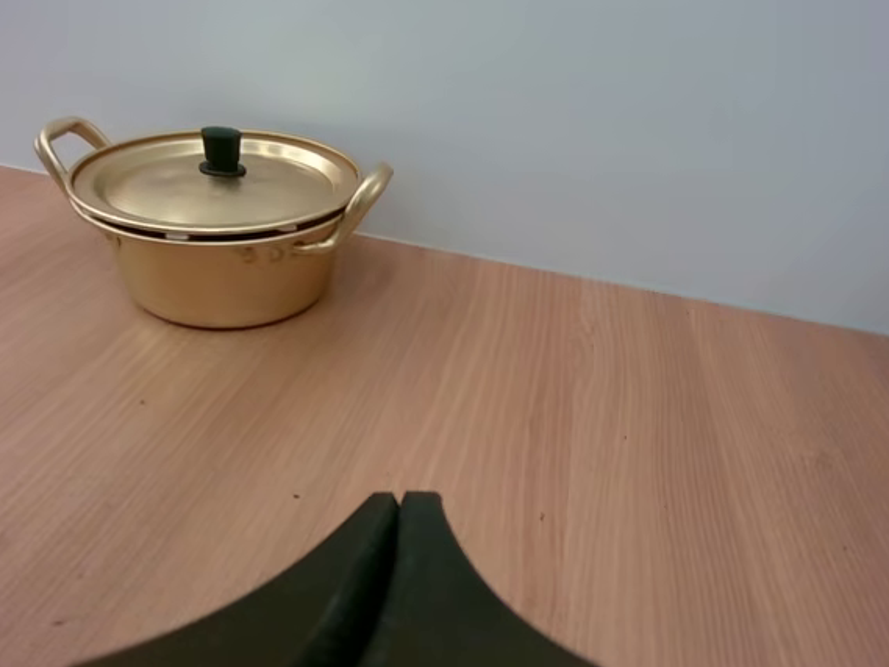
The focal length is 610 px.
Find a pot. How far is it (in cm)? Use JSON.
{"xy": [219, 246], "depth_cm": 31.4}
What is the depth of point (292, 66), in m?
0.434
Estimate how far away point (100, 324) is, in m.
0.358
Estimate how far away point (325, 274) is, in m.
0.388
